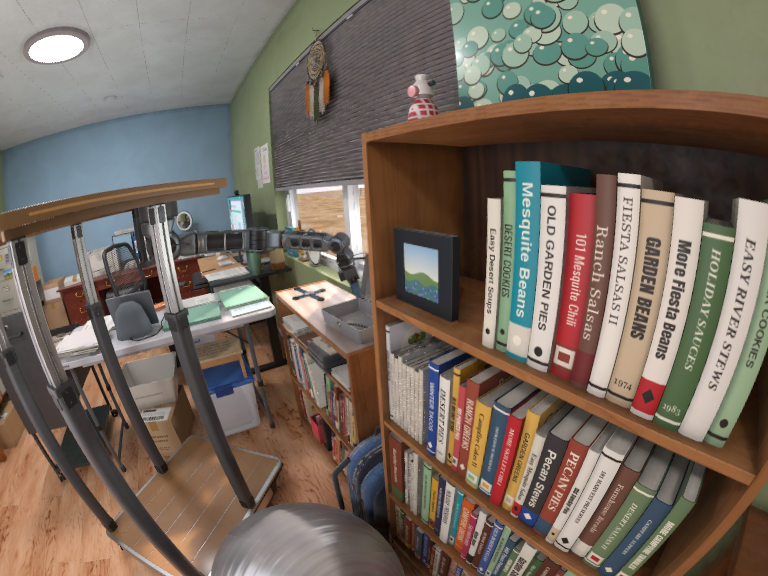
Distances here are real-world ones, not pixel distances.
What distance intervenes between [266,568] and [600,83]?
1161mm

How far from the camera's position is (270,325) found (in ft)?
7.53

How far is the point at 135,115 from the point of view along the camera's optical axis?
2727mm

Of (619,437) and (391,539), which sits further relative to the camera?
(391,539)

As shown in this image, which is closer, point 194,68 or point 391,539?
point 391,539

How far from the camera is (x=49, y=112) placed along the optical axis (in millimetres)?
1654

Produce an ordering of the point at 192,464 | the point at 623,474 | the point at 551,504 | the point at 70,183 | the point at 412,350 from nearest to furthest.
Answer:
the point at 623,474
the point at 551,504
the point at 412,350
the point at 192,464
the point at 70,183

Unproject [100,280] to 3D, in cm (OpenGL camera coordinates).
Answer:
(-266.3, 7.0, -236.4)

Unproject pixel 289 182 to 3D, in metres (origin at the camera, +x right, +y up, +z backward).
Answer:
(-0.589, 0.658, -1.967)

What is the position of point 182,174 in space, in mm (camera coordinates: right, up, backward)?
(-2339, 1318, -3260)

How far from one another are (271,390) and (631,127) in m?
2.28

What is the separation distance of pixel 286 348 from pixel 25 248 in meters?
1.35

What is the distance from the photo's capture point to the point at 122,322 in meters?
1.21

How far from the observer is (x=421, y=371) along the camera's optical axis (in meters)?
0.67

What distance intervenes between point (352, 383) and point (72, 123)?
4.02m

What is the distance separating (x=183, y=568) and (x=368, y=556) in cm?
61.2

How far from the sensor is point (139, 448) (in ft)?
4.75

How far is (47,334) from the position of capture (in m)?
0.41

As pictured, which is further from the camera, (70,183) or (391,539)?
(70,183)

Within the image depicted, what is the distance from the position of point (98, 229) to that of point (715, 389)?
14.773ft

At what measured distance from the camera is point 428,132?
52.4 cm

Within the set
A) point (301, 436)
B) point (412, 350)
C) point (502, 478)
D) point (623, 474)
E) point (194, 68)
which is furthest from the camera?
point (194, 68)

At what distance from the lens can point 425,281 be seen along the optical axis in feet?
2.07
